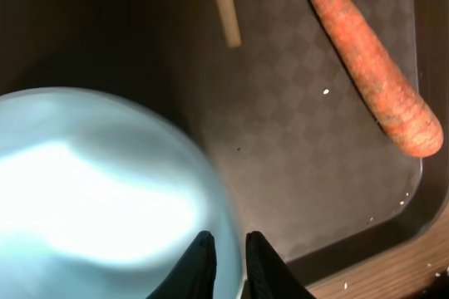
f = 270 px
The carrot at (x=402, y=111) sits 15.3cm from the camera.
The off-center distance of the carrot from the gripper centerline is 10.1cm right.
